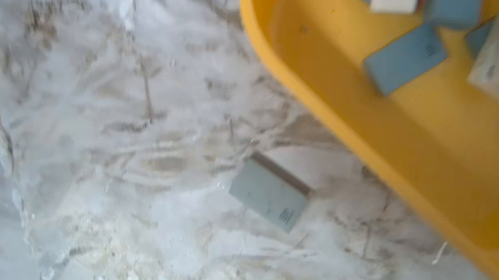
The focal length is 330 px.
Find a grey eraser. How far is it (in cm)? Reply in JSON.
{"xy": [270, 193], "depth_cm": 19.6}
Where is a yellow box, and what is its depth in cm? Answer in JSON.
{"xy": [434, 177], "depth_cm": 20.4}
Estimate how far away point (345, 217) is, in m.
0.207
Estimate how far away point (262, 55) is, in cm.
14.2
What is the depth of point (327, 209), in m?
0.207
